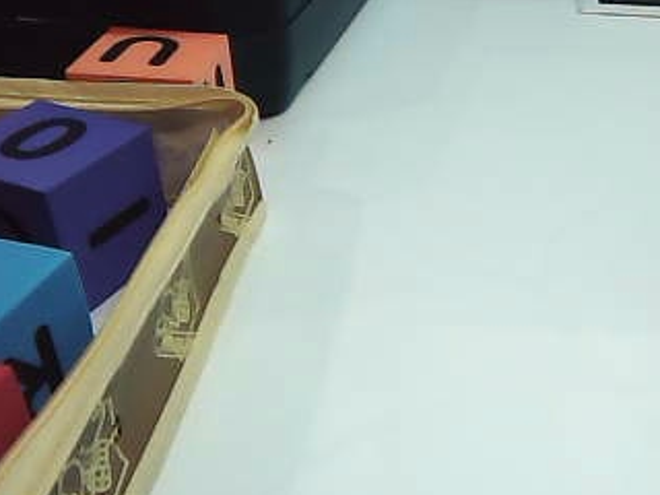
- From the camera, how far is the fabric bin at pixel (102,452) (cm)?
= 25.6
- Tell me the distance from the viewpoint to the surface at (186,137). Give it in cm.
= 38.1
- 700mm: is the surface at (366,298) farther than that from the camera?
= No
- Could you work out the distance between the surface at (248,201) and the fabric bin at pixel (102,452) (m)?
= 0.149
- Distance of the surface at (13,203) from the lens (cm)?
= 32.8
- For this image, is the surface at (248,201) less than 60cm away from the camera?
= Yes
